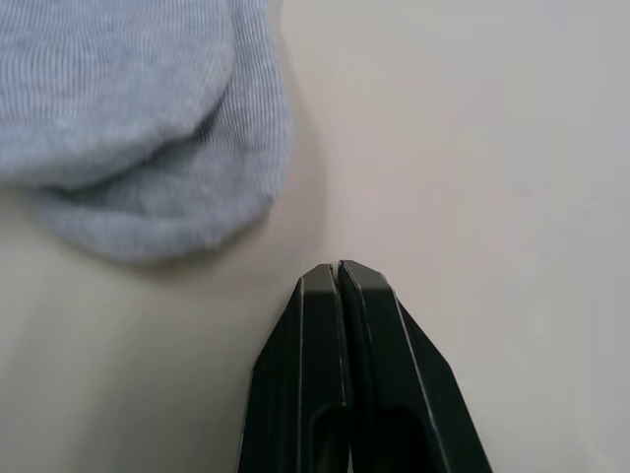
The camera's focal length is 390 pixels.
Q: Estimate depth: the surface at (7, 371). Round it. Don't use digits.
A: Nine centimetres
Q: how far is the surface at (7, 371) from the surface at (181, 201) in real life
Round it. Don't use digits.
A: Five centimetres
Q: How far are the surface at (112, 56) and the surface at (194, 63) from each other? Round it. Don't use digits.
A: Two centimetres
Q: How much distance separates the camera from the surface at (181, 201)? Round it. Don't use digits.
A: Nine centimetres
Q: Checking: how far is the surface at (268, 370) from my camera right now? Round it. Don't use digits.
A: Six centimetres
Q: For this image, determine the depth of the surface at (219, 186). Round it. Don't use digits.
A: Ten centimetres
